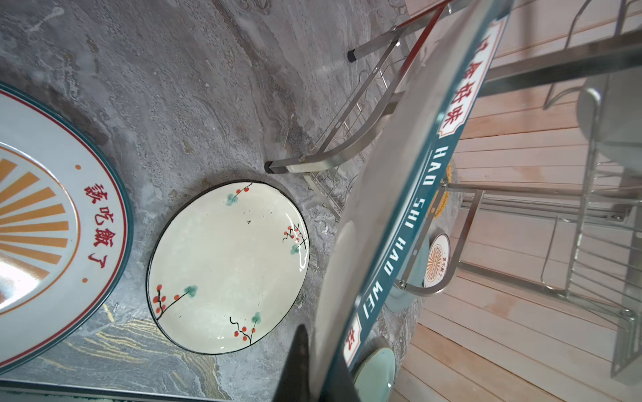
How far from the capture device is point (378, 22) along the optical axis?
404 millimetres

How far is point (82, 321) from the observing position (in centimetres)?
18.7

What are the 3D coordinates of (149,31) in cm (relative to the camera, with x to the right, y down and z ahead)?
(-15.3, -15.2, 20.9)

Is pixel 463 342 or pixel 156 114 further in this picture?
pixel 463 342

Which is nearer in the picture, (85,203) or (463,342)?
(85,203)

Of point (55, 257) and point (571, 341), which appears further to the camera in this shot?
point (571, 341)

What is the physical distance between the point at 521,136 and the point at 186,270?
2.572ft

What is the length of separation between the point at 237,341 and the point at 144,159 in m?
0.224

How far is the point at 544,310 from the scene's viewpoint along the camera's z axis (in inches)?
23.74

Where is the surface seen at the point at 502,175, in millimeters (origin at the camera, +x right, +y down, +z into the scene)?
(585, -94, 697)

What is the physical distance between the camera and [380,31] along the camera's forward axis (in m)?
0.411

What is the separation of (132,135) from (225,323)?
0.219 m

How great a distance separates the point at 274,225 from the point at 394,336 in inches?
19.71

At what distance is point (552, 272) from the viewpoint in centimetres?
63.1

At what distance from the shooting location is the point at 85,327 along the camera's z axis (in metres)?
0.207

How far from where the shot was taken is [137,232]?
0.222 meters

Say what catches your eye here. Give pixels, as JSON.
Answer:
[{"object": "dark-lettered plate", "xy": [400, 208]}]

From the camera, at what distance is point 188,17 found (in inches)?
8.88
